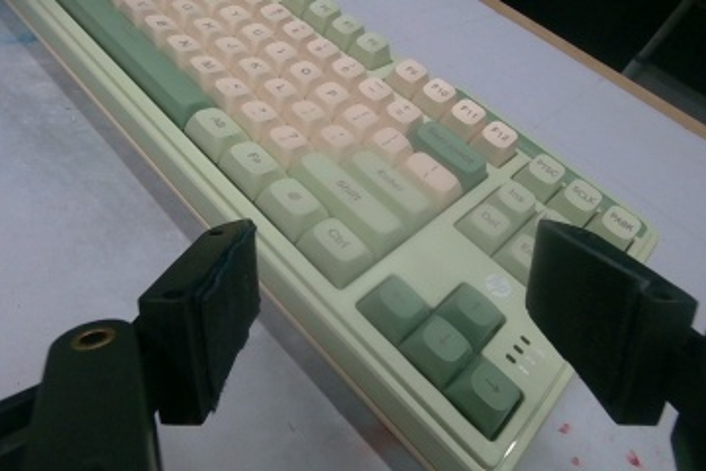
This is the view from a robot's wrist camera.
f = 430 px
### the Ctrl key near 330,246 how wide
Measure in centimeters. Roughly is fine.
Roughly 2 centimeters.

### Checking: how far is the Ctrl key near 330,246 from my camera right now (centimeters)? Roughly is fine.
Somewhere near 14 centimeters.

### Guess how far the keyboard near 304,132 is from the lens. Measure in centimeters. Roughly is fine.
Its depth is about 18 centimeters.

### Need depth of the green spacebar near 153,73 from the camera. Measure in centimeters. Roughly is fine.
Roughly 18 centimeters.

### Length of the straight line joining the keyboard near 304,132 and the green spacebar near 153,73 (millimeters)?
Best guess: 68 millimeters.

